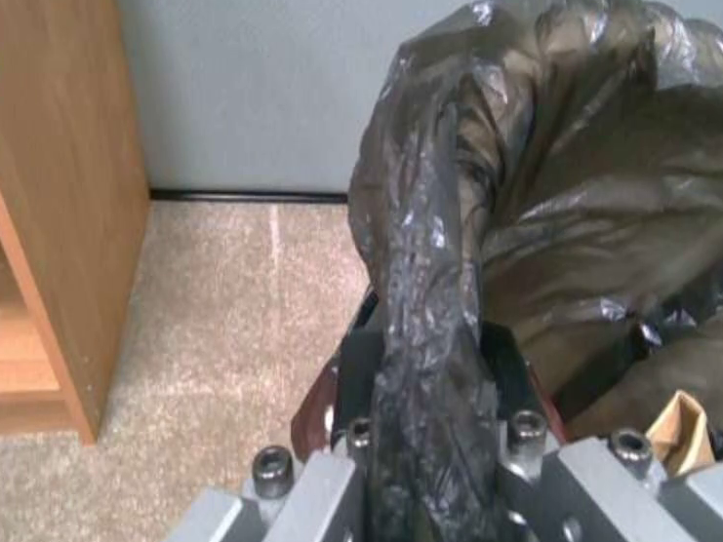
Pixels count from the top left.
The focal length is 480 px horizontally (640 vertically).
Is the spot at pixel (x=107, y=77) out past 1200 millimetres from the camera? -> Nope.
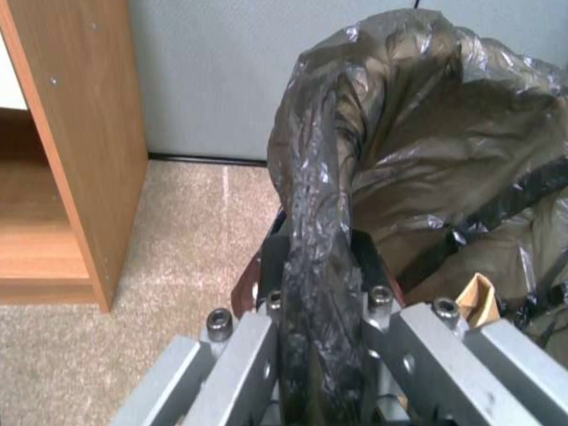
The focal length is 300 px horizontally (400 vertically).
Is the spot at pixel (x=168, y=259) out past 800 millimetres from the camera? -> Nope.
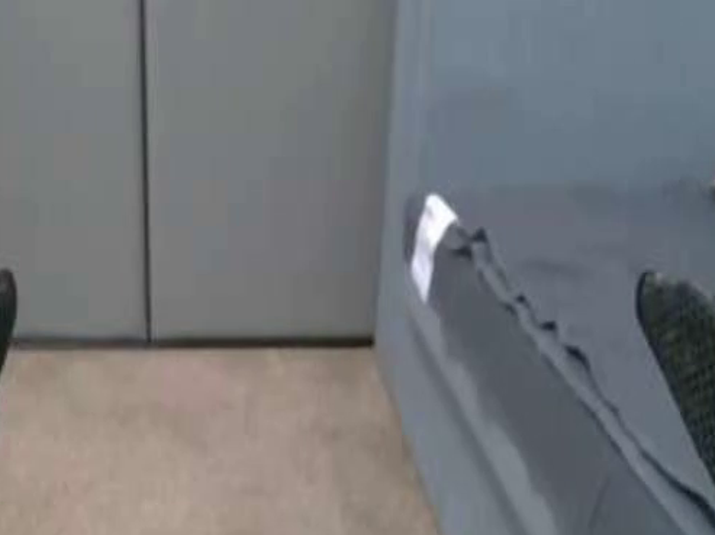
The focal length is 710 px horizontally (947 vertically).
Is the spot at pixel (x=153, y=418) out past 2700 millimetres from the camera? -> Nope.
